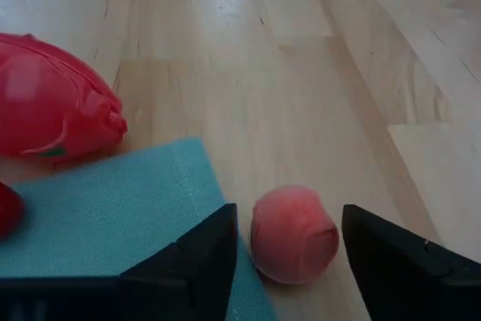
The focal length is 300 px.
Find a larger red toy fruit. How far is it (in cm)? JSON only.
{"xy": [33, 97], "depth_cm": 10.0}
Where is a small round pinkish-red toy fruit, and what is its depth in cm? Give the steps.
Location: (295, 235)
Opposite edges: (294, 185), (294, 284)
Size in the image = 284 - 185 = 99 px
Real size ~ 3.3 cm
Depth = focal length * real size / size in the image = 300 * 3.3 / 99 = 10.0 cm
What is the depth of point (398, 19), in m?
0.223
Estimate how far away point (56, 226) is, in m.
0.114
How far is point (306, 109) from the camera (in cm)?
16.4
